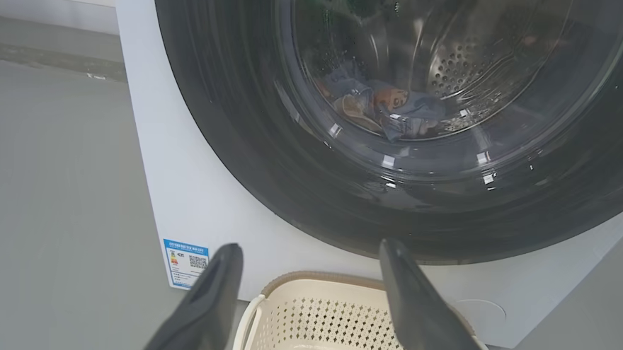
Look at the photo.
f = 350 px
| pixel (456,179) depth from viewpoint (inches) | 14.0 |
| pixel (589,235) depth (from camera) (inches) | 15.0 |
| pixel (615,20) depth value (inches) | 10.2 |
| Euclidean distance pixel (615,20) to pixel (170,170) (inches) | 17.5 |
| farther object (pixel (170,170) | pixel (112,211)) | pixel (112,211) |
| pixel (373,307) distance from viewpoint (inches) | 18.5 |
